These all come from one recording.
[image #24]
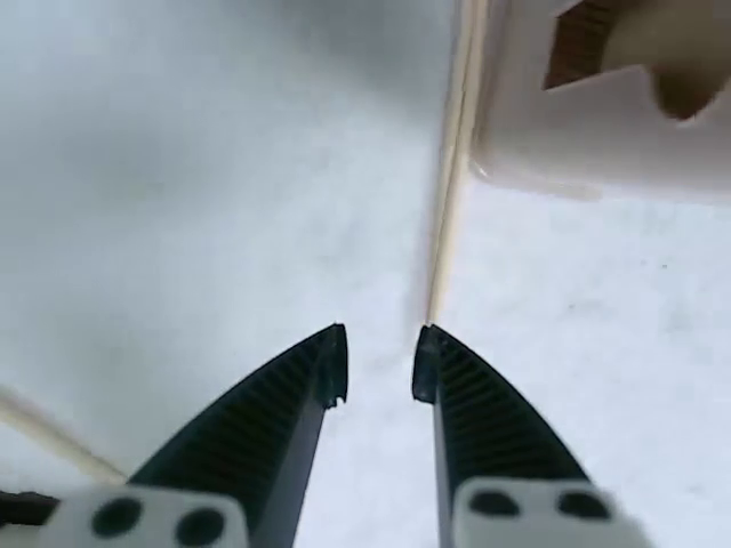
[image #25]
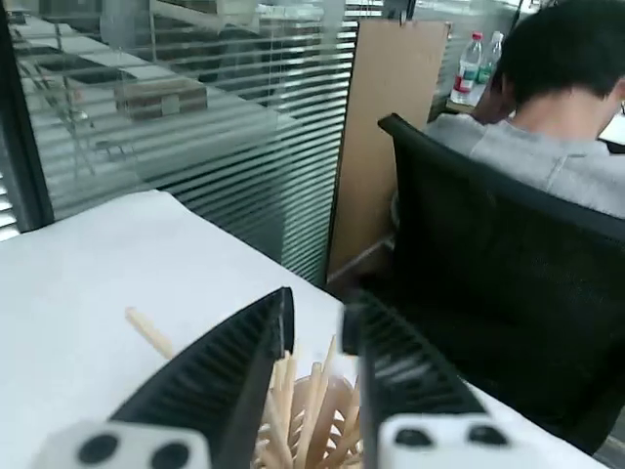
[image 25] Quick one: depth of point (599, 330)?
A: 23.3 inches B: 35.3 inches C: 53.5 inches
A
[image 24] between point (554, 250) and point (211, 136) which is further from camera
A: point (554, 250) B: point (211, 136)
A
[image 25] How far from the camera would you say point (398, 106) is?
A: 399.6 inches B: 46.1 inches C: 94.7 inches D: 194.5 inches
B
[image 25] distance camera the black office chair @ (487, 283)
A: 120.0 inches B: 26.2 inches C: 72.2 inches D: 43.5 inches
B
